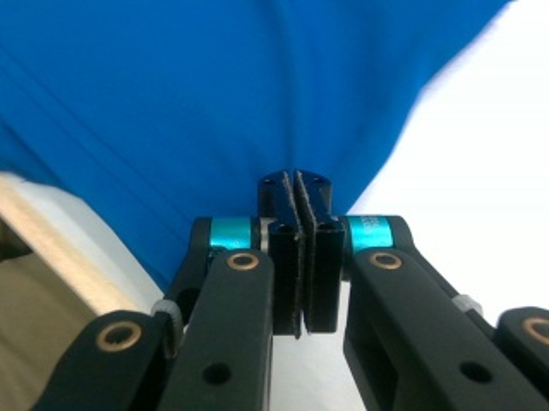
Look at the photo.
<question>What's the range from the camera to the blue cloth seen at column 191, row 103, in cm? Number only.</question>
<answer>17.8</answer>
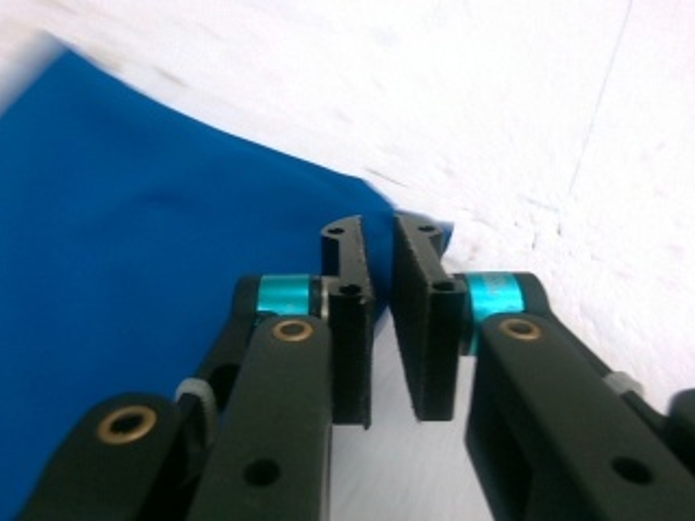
<question>What's the range from the camera to the cloth seen at column 87, row 359, in cm? Number only.</question>
<answer>13.3</answer>
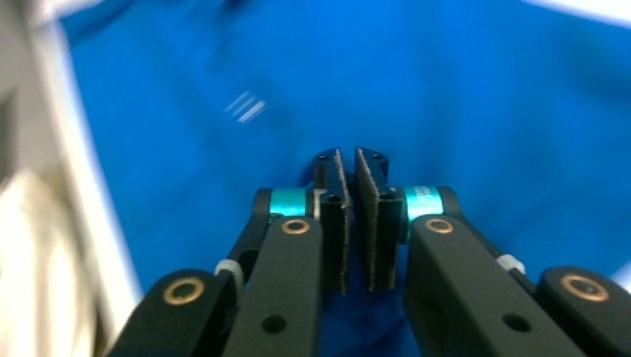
<question>What's the range from the camera to the shirt seen at column 482, row 89, in cm? Number only.</question>
<answer>14.5</answer>
